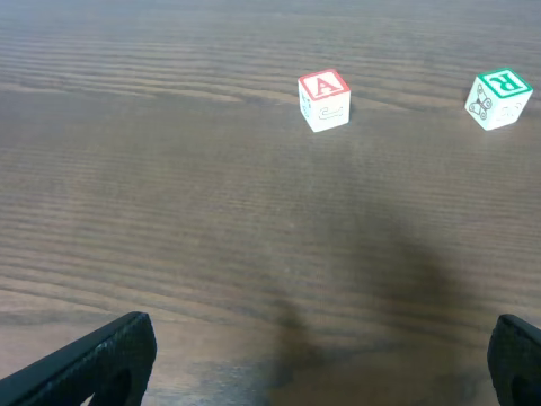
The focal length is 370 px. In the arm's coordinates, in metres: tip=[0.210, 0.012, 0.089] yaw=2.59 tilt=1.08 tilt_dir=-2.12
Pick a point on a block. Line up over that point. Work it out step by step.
Block: at (324, 90)
Going straight down, the gripper lands at: (318, 393)
Error right in the picture ≈ 0.004 m
Error up in the picture ≈ 0.187 m
Picture right, in the arm's axes = (cos(yaw), sin(yaw)) = (cos(2.59), sin(2.59)) = (-0.852, 0.524)
Picture up, in the arm's axes = (-sin(yaw), cos(yaw)) = (-0.524, -0.852)
Move = error right × picture right + error up × picture up = 0.004 × (-0.852, 0.524) + 0.187 × (-0.524, -0.852) = (-0.101, -0.157) m
New position = tip + move = (0.210, 0.012) + (-0.101, -0.157) = (0.109, -0.145) m
Distance to move = √((-0.101)² + (-0.157)²) = 0.187 m
Lined up to begin with (within 0.02 m)? 0.187 ≥ 0.02, so no
